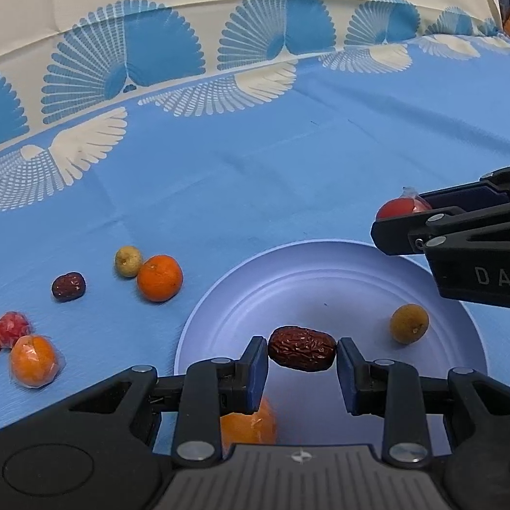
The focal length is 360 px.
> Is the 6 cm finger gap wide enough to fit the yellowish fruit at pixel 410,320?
Yep
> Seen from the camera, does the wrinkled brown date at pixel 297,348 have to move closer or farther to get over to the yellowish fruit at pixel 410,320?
Farther
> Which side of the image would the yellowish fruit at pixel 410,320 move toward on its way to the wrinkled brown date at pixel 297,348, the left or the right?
Left
